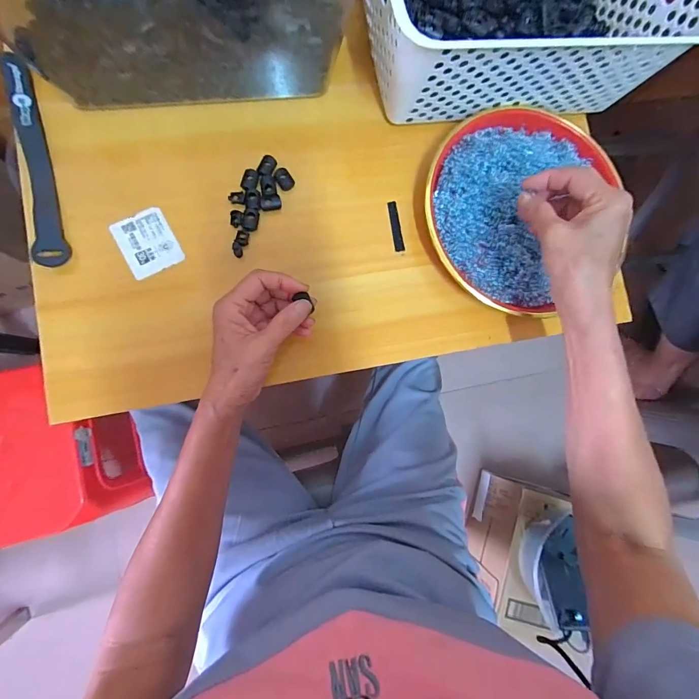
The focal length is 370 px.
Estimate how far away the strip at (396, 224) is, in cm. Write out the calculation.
Edge pixels: (390, 201), (400, 253)
True size ≈ 5.5 cm
Apparent size = √((400 - 390)² + (253 - 201)²) = 53 px
Depth = focal length · true size / apparent size = 370 · 5.5 / 53 = 38.4 cm
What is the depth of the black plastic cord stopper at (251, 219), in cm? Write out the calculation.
Edge pixels: (251, 210), (251, 232)
True size ≈ 2.2 cm
Apparent size = 232 - 210 = 22 px
Depth = focal length · true size / apparent size = 370 · 2.2 / 22 = 37.0 cm
